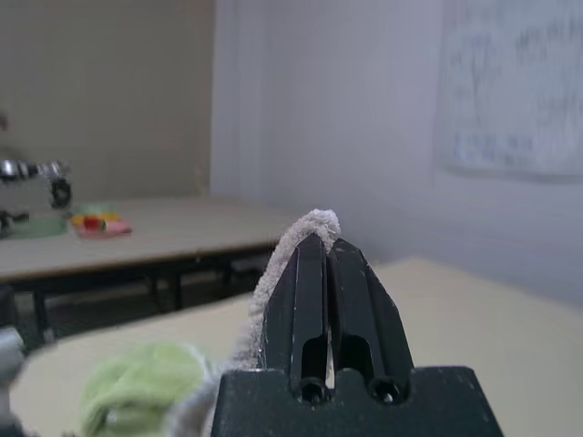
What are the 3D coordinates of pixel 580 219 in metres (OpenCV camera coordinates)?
(0.900, 0.004, 1.082)

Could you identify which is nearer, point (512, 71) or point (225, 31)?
point (512, 71)

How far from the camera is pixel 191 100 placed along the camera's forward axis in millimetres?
2613

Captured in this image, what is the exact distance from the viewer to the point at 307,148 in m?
2.184

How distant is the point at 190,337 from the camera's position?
65.9 cm

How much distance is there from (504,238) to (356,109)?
934mm

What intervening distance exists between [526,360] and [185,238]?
1087 millimetres

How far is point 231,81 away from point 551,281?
7.708 feet

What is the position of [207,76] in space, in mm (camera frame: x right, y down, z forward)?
(-587, -1048, 2635)

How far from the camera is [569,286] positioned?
3.679 feet

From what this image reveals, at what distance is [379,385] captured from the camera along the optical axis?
6.8 cm

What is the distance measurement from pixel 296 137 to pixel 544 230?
1.457 meters

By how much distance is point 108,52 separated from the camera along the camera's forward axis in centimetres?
229.2

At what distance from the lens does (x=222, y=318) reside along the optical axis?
73.8 centimetres

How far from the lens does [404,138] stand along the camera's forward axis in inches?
63.06

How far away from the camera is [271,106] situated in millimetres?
2473

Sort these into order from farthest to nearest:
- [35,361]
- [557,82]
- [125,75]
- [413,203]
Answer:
1. [125,75]
2. [413,203]
3. [557,82]
4. [35,361]

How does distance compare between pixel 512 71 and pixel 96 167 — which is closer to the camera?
pixel 512 71

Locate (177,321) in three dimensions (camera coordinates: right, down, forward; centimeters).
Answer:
(-21.8, 20.6, 71.2)

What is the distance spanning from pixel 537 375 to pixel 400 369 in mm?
671

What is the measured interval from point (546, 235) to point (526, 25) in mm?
691

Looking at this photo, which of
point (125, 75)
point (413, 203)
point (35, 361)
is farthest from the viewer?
point (125, 75)
